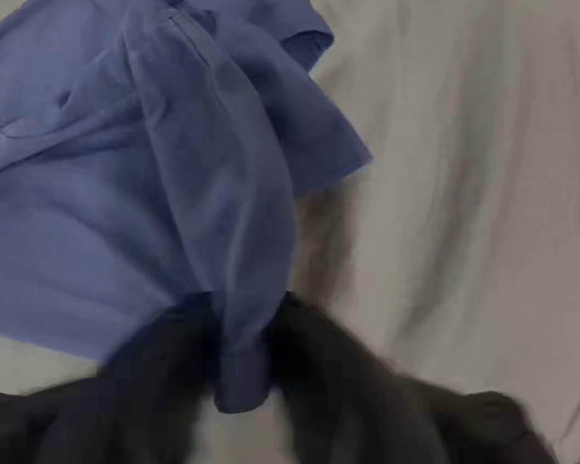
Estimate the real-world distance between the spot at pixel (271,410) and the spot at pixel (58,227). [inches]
about 5.8 in
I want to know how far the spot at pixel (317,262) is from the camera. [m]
about 0.136 m
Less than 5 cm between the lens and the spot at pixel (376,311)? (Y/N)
N
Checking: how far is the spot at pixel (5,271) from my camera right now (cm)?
about 14.2 cm
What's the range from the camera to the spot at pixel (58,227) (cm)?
about 14.2 cm
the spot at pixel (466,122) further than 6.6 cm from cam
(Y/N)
Y
